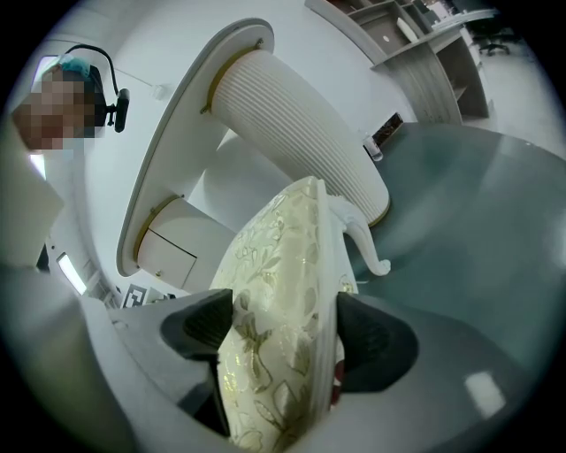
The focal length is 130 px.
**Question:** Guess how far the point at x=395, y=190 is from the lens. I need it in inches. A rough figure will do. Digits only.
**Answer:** 18

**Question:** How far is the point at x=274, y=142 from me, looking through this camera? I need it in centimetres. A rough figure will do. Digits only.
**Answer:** 34

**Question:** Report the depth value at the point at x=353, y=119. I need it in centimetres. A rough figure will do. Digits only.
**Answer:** 63

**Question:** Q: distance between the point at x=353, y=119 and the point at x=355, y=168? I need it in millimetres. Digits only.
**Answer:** 562

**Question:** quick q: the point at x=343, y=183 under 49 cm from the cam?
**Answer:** Yes.

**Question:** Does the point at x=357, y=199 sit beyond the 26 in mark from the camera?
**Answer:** No.

